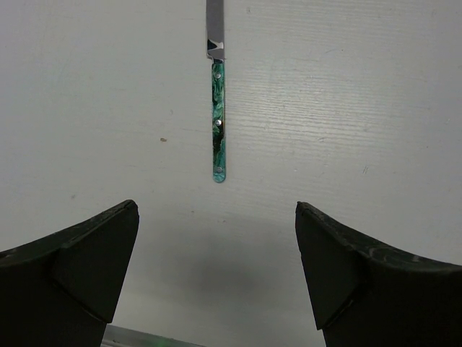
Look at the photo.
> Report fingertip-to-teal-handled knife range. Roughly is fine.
It's 220 millimetres.
